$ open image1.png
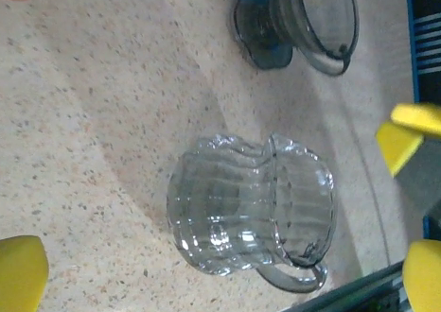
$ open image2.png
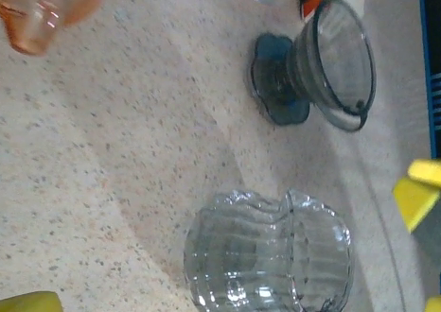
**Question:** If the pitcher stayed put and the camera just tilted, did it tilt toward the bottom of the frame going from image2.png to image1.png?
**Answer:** yes

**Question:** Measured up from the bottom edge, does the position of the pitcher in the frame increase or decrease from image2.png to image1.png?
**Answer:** increase

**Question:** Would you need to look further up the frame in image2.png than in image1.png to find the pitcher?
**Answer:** no

